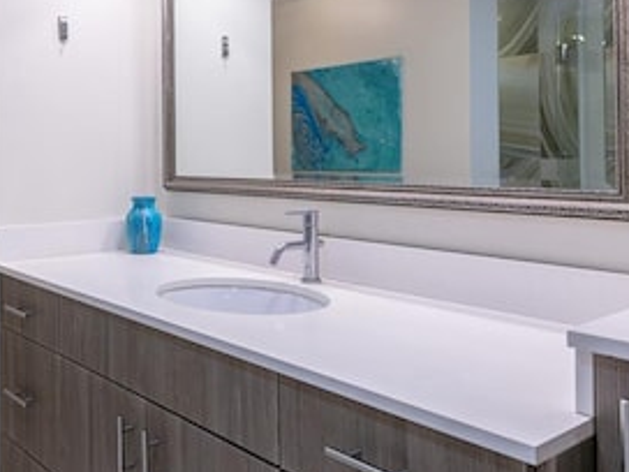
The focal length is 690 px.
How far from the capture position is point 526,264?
1548mm

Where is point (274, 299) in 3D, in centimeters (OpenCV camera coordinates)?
(-12, 16, 189)

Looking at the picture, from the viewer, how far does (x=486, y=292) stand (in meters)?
1.60

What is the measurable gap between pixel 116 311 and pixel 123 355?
0.33 ft

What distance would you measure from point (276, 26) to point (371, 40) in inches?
14.5

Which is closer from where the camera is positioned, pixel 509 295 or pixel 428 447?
pixel 428 447

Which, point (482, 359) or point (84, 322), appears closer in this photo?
point (482, 359)

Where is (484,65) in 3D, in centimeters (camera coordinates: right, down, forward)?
(37, -39, 161)

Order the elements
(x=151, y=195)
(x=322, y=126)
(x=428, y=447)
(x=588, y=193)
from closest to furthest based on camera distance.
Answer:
(x=428, y=447)
(x=588, y=193)
(x=322, y=126)
(x=151, y=195)

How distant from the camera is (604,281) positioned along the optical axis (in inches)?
57.1

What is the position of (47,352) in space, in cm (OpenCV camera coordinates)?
(-73, 32, 181)

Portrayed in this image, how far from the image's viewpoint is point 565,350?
54.0 inches

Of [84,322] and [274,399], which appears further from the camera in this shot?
[84,322]

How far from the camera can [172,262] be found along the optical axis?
216 cm

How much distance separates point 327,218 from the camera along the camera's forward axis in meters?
1.96

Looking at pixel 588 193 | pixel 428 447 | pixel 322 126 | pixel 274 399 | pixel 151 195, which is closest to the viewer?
pixel 428 447

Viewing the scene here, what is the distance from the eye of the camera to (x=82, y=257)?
2.18m

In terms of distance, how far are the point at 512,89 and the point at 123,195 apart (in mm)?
1374

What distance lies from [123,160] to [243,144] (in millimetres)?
483

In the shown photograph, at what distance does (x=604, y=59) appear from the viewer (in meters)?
1.43

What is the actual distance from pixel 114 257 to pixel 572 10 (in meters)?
1.47

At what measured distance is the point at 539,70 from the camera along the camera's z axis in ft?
5.02

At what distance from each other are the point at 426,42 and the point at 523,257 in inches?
21.2
